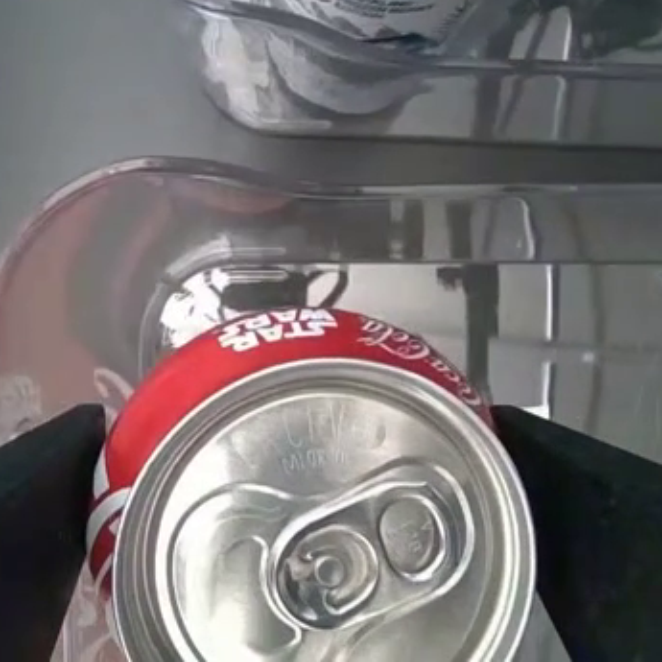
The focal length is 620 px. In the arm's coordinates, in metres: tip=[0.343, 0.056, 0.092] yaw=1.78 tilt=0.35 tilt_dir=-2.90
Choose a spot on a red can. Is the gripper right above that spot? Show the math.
Red can: at (317, 490)
Spot straight below the gripper: (310, 431)
Offset right in the image ≈ -0.002 m
Offset up in the image ≈ -0.002 m
Image right, in the arm's axes = (cos(yaw), sin(yaw)) = (cos(1.78), sin(1.78)) = (-0.208, 0.978)
Image up, in the arm's axes = (-sin(yaw), cos(yaw)) = (-0.978, -0.208)
Move = offset right × image right + offset up × image up = -0.002 × (-0.208, 0.978) + (-0.002) × (-0.978, -0.208) = (0.002, -0.002) m
New position = tip + move = (0.343, 0.056) + (0.002, -0.002) = (0.345, 0.054) m
Length of the move = √(0.002² + (-0.002)²) = 0.003 m
Lined up (within 0.02 m)? 0.003 < 0.02, so yes
